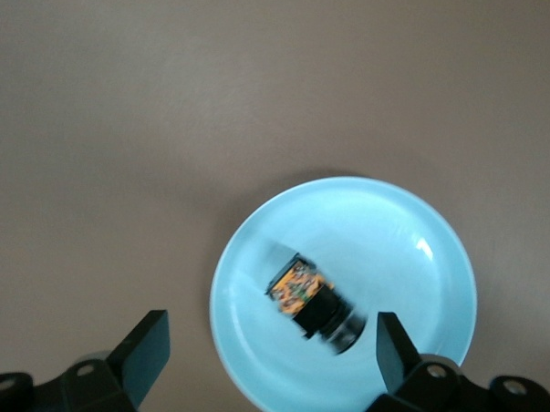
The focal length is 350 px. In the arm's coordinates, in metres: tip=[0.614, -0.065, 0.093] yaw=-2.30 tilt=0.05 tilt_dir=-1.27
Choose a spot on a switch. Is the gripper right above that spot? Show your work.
Switch: at (310, 299)
Going straight down, the gripper lands at: (277, 284)
Offset right in the image ≈ 0.021 m
Offset up in the image ≈ -0.009 m
Image right, in the arm's axes = (cos(yaw), sin(yaw)) = (cos(-2.30), sin(-2.30)) = (-0.666, -0.746)
Image up, in the arm's axes = (-sin(yaw), cos(yaw)) = (0.746, -0.666)
Move = offset right · image right + offset up · image up = 0.021 · (-0.666, -0.746) + (-0.009) · (0.746, -0.666) = (-0.021, -0.010) m
Target = tip + move = (0.614, -0.065) + (-0.021, -0.010) = (0.593, -0.075) m
Length of the move = √((-0.021)² + (-0.010)²) = 0.023 m
Lined up (within 0.02 m)? 0.023 ≥ 0.02, so no
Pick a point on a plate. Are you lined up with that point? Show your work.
Plate: at (382, 238)
Going straight down, the gripper lands at: (277, 284)
Offset right in the image ≈ 0.077 m
Offset up in the image ≈ 0.027 m
Image right, in the arm's axes = (cos(yaw), sin(yaw)) = (cos(-2.30), sin(-2.30)) = (-0.666, -0.746)
Image up, in the arm's axes = (-sin(yaw), cos(yaw)) = (0.746, -0.666)
Move = offset right · image right + offset up · image up = 0.077 · (-0.666, -0.746) + 0.027 · (0.746, -0.666) = (-0.031, -0.075) m
Target = tip + move = (0.614, -0.065) + (-0.031, -0.075) = (0.583, -0.140) m
Length of the move = √((-0.031)² + (-0.075)²) = 0.081 m
Lined up (within 0.02 m)? 0.081 ≥ 0.02, so no
